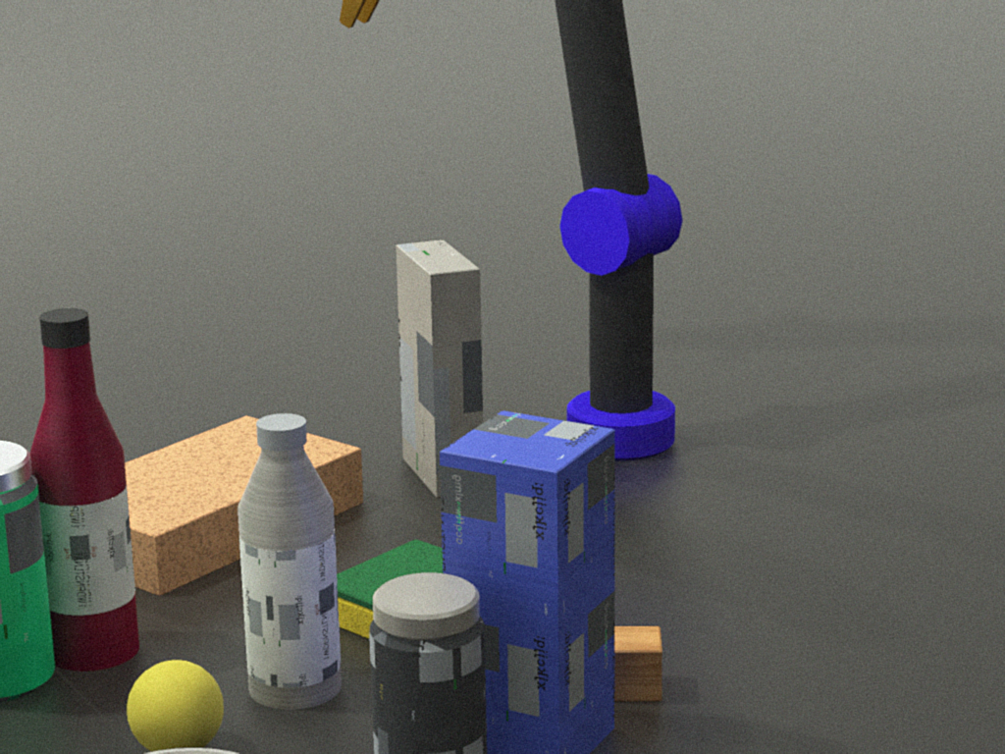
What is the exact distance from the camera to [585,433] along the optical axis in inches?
47.44

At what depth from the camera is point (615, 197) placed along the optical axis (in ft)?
5.357

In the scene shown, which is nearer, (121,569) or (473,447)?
(473,447)

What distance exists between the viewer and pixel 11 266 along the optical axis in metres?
2.267

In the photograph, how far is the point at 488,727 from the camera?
4.018 ft

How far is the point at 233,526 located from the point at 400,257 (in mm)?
264

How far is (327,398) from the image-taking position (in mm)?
1850

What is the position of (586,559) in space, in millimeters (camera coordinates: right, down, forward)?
(48, 104, 1201)

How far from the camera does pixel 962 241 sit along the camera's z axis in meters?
2.303

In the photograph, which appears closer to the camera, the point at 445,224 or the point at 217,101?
the point at 445,224

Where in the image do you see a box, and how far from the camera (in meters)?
[538, 574], 1.176 meters

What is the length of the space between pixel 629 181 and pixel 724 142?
116.2cm

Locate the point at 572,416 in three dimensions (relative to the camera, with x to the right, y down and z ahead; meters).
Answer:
(0.057, 0.032, 1.707)

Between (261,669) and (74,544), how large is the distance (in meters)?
0.145

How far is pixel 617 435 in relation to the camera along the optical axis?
168.5 centimetres

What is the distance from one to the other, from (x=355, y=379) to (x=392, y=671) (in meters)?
0.780

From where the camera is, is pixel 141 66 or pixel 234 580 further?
pixel 141 66

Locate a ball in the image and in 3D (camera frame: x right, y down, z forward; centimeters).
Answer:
(175, 707), at (-19.0, 19.1, 122.1)

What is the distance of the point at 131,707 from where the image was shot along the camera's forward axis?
123.3 centimetres
